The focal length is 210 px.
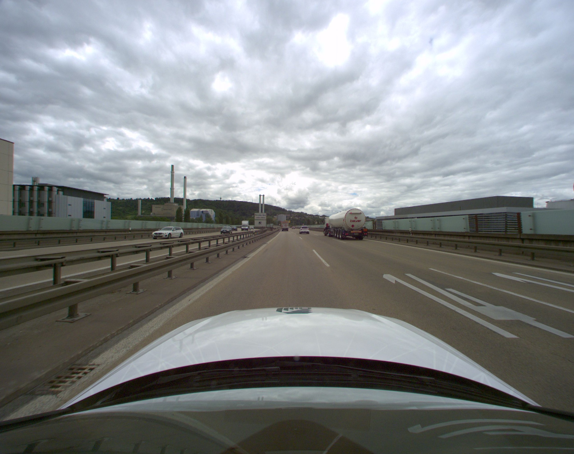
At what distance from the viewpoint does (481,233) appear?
12105 mm

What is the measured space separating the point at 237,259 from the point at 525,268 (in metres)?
11.0

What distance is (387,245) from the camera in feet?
54.9

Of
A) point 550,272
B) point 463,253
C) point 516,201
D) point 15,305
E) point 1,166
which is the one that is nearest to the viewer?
point 15,305

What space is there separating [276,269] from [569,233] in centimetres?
1147

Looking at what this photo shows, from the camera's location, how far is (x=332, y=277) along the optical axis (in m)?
6.44

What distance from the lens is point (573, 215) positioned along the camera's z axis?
26.8 feet

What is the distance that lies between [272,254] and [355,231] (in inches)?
496

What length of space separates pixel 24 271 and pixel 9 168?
4343 centimetres

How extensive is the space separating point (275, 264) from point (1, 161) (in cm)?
4444

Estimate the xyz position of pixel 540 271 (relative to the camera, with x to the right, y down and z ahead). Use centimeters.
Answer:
(809, 146, 695)

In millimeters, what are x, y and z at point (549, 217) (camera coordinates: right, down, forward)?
(10837, -325, 9006)

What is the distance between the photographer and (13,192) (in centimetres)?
3021

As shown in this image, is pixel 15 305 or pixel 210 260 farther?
pixel 210 260

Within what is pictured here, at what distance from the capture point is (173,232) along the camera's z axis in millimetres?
25659

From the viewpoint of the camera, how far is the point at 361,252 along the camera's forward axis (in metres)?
12.5

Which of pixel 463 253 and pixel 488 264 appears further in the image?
pixel 463 253

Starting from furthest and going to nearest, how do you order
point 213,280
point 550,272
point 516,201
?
point 516,201
point 550,272
point 213,280

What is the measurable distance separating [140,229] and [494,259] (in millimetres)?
33099

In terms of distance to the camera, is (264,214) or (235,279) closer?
(235,279)

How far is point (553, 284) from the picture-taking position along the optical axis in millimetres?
5462

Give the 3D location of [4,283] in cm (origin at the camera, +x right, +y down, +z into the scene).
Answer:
(-661, 131, 496)

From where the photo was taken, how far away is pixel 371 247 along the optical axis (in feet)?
49.6
